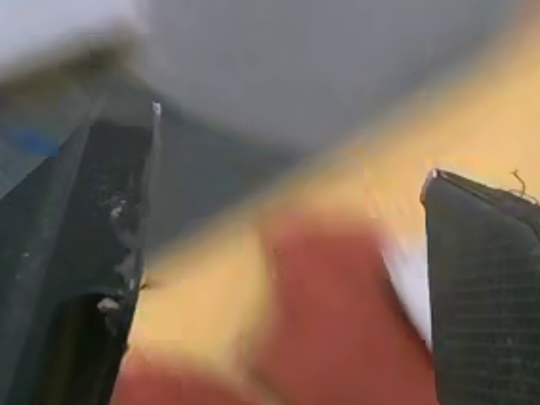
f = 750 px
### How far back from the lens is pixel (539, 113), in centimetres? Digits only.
36.4

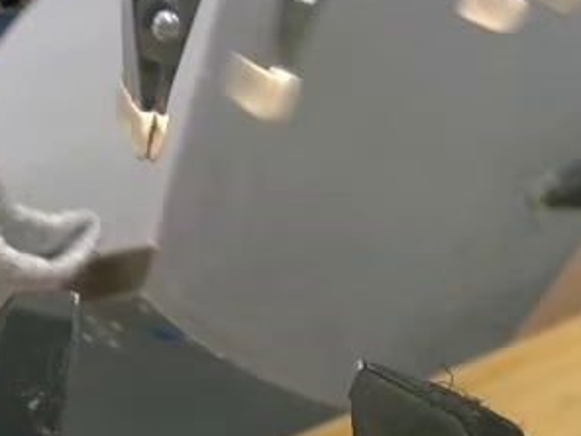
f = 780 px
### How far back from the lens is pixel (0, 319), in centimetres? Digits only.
7.8

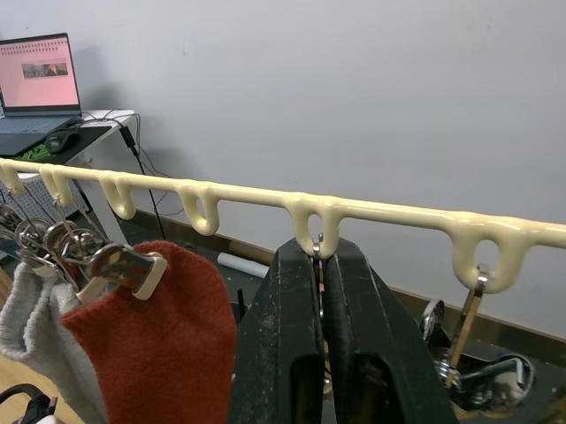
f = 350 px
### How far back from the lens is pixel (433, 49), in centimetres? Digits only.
66.6

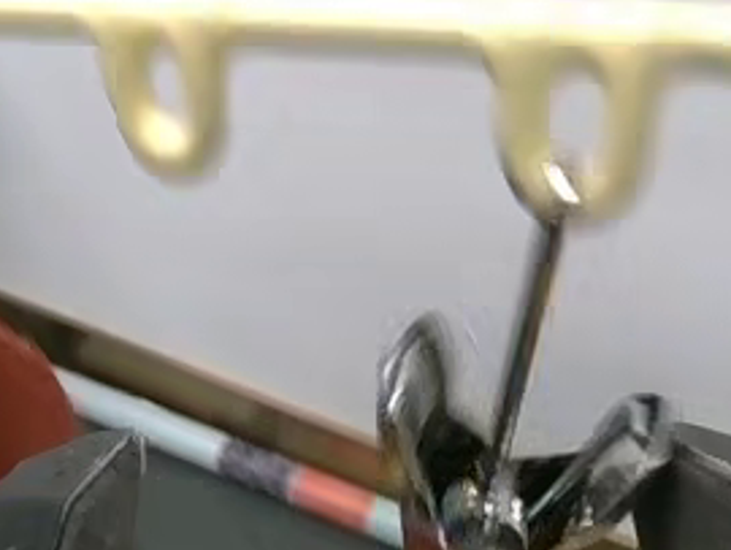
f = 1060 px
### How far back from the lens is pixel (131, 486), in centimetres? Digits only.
9.4

